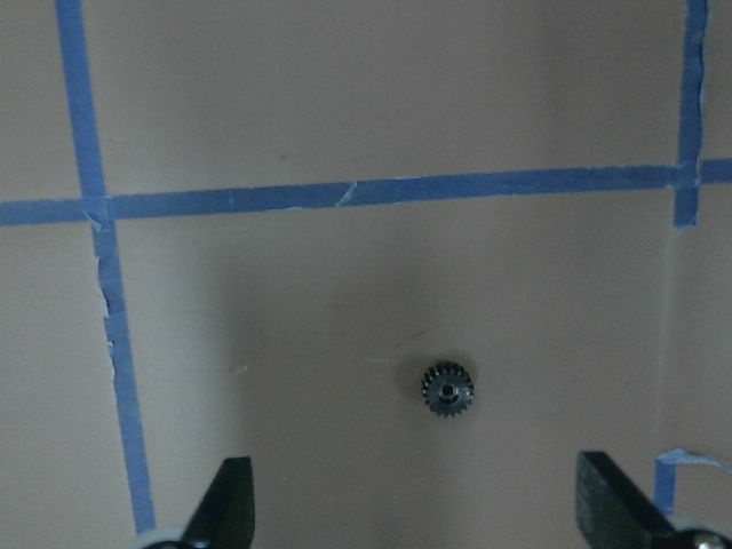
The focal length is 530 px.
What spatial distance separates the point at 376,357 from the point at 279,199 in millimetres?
79

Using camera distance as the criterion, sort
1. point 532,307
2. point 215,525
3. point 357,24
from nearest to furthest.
point 215,525 < point 357,24 < point 532,307

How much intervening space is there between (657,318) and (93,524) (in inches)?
10.73

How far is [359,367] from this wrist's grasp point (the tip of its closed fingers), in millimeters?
76

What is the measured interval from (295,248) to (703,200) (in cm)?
17.0

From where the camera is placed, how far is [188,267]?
0.224 meters

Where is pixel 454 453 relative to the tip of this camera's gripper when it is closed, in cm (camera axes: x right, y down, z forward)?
(2.6, 2.3, 8.0)

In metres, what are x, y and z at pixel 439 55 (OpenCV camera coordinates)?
(0.028, -0.087, 0.208)

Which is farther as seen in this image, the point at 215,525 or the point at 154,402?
the point at 154,402

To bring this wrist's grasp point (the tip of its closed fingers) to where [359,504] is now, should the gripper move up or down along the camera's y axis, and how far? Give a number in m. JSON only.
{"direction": "down", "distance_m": 0.048}

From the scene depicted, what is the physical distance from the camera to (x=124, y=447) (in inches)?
9.48

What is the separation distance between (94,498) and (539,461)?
0.206m

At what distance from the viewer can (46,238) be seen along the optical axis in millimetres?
222

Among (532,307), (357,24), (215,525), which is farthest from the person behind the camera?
(532,307)

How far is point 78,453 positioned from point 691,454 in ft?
0.914

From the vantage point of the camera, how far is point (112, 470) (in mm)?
243

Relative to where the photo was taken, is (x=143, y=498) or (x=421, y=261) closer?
(x=421, y=261)

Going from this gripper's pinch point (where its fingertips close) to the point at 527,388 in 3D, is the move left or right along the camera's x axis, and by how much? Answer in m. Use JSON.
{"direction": "right", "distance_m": 0.057}

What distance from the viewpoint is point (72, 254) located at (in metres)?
0.224

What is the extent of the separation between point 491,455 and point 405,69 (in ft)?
0.561

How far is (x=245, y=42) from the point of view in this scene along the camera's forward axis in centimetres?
20.7

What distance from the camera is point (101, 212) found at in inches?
8.67

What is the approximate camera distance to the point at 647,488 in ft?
0.797

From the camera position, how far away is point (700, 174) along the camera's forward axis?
21.5 cm

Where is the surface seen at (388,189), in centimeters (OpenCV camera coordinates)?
(0.8, -3.6, 21.7)

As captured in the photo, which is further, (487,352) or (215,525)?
(487,352)

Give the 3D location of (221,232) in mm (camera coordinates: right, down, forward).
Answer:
(-62, -18, 221)
